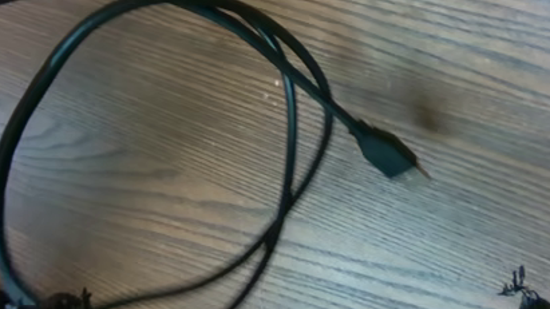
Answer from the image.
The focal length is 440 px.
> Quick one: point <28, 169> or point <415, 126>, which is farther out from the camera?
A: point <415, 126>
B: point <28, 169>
B
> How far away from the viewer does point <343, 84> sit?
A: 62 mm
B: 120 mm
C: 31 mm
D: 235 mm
D
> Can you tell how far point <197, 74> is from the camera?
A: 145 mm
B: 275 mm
B
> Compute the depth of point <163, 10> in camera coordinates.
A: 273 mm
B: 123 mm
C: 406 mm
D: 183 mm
A
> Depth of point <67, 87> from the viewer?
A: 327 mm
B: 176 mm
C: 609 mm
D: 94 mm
A
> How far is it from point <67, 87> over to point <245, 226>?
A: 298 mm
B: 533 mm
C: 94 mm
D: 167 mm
D
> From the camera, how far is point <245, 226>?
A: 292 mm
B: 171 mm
A
